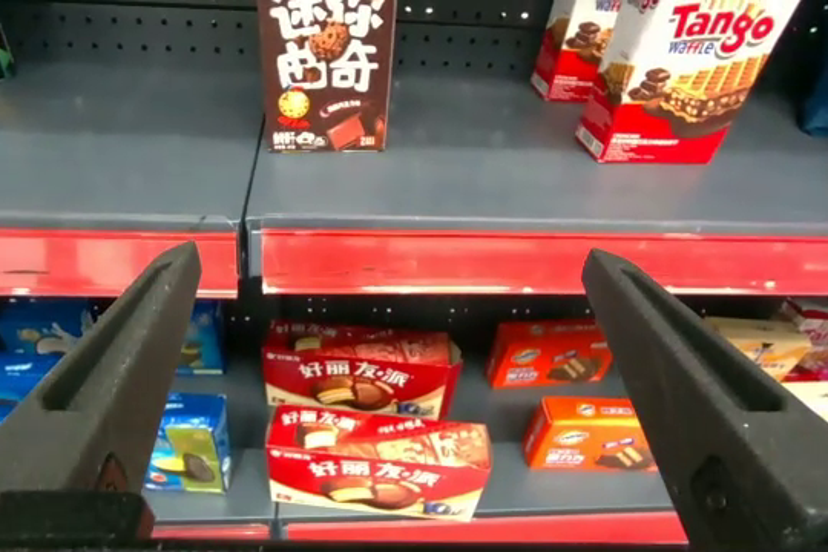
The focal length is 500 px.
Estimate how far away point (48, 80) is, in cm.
45.0
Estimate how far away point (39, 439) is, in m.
0.07
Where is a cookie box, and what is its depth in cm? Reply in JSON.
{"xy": [353, 460], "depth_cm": 50.4}
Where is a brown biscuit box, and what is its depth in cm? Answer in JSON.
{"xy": [325, 39], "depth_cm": 31.8}
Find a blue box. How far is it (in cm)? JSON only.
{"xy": [189, 459], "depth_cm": 52.7}
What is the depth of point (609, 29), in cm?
43.8
